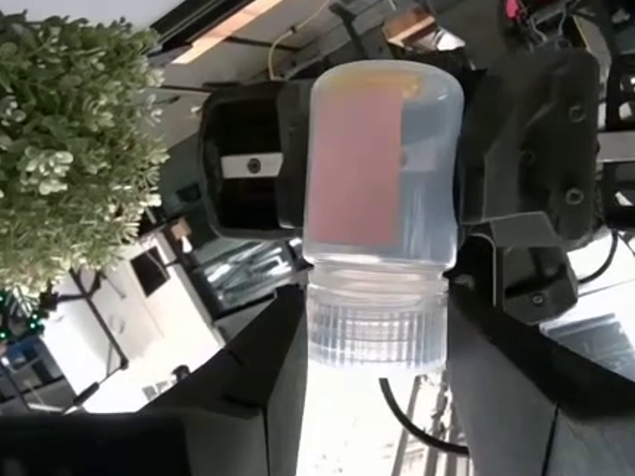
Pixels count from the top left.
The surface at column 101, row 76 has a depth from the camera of 26 cm.
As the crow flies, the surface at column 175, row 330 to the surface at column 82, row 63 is 493 cm.
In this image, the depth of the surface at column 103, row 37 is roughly 26 cm.
